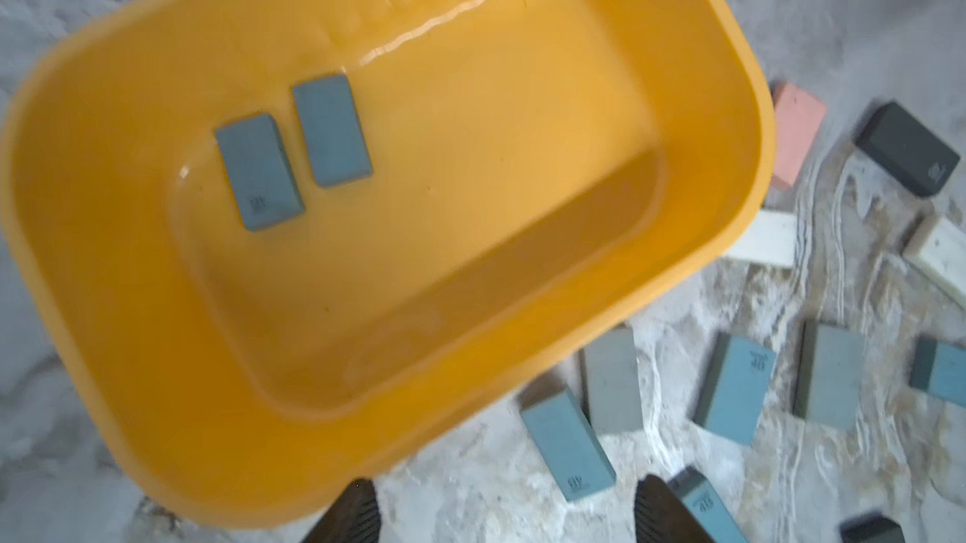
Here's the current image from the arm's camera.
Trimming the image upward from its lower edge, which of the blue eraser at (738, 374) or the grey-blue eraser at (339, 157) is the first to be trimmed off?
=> the blue eraser
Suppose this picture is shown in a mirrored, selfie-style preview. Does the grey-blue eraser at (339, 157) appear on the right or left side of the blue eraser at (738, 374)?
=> right
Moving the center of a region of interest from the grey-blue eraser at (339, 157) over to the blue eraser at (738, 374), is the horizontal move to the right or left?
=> right
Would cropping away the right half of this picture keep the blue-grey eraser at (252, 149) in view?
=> yes
